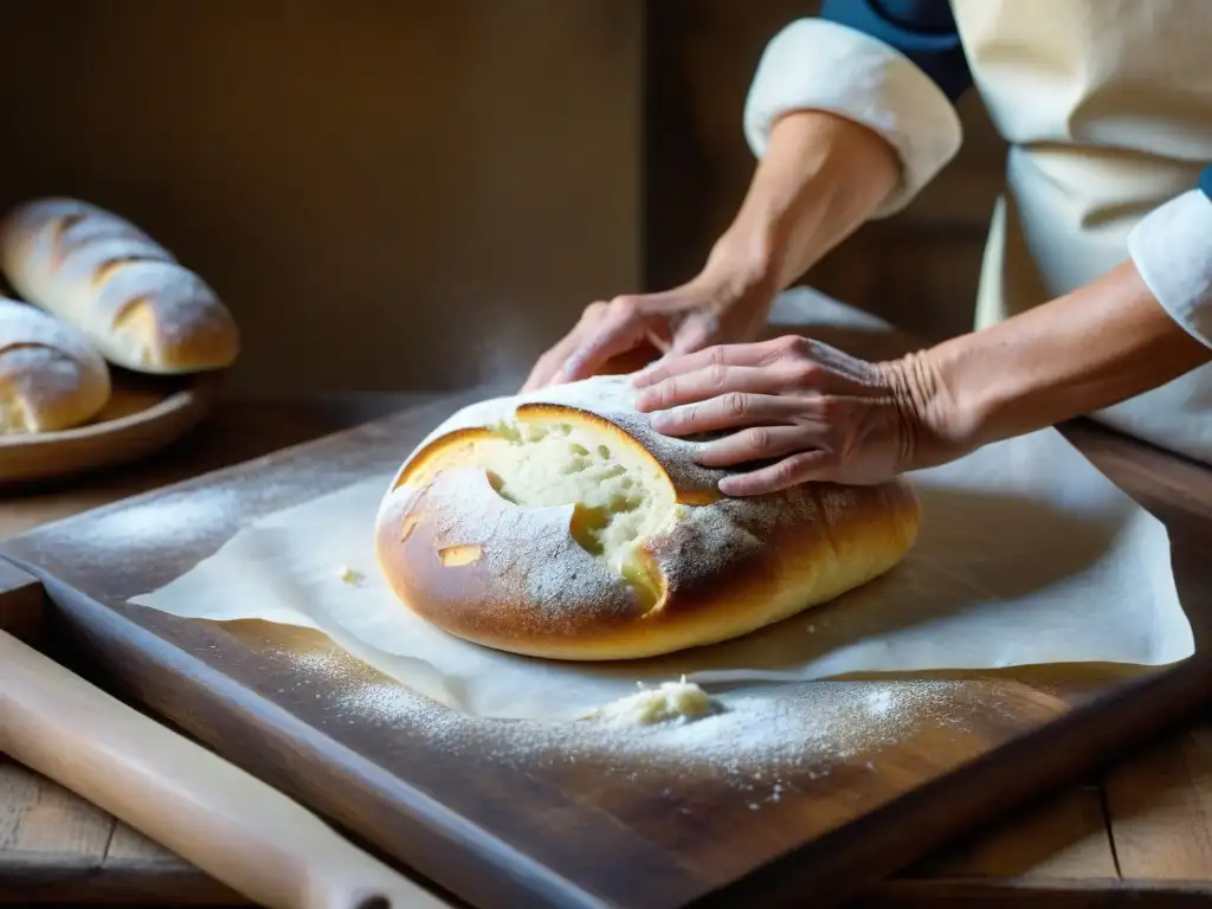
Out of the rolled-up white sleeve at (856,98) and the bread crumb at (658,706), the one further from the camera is the rolled-up white sleeve.
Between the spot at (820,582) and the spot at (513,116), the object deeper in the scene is the spot at (513,116).
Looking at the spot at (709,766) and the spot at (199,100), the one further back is the spot at (199,100).
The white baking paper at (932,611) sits 1.20 m from the camera.
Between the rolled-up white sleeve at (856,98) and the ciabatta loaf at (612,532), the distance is 0.45 m.
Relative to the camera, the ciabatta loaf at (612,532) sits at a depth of 1.16 m.
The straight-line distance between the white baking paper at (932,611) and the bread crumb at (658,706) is 0.19 m.
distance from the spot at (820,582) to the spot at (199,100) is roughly 0.83 m
